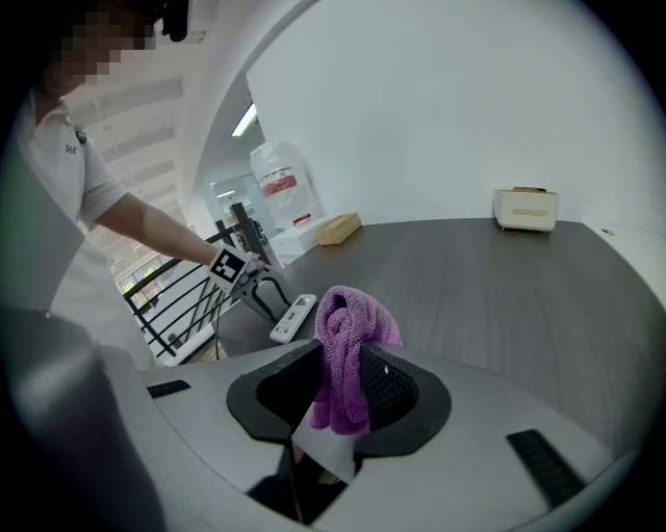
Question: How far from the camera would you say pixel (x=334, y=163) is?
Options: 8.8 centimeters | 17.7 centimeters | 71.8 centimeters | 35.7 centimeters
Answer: 71.8 centimeters

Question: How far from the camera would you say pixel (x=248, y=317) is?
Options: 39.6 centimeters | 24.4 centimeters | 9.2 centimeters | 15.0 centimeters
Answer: 39.6 centimeters

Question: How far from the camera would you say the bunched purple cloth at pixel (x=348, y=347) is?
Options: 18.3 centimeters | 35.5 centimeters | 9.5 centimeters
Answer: 9.5 centimeters

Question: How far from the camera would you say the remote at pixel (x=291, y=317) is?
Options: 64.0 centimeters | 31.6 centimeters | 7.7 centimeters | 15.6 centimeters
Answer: 31.6 centimeters

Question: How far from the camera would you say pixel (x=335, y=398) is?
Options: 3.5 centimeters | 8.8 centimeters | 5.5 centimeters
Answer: 8.8 centimeters

